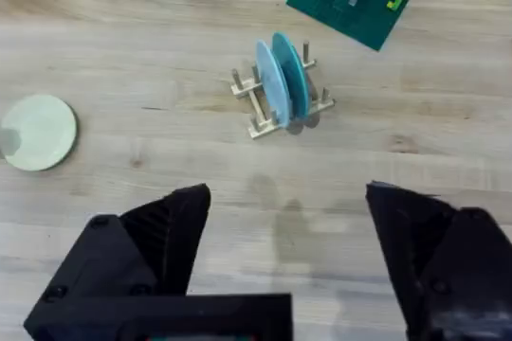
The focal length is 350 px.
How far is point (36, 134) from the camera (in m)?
0.51
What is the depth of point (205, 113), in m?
0.51
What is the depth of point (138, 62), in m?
0.53
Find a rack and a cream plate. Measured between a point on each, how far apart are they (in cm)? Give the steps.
Rack: pixel (265, 127), depth ≈ 48.7 cm
Cream plate: pixel (38, 132), depth ≈ 51.1 cm
Offset across the image ≈ 33.7 cm
Depth offset = 51.1 − 48.7 = 2.4 cm
Total distance = √(offset across the image² + depth offset²) = √(33.7² + 2.4²) = 33.8 cm
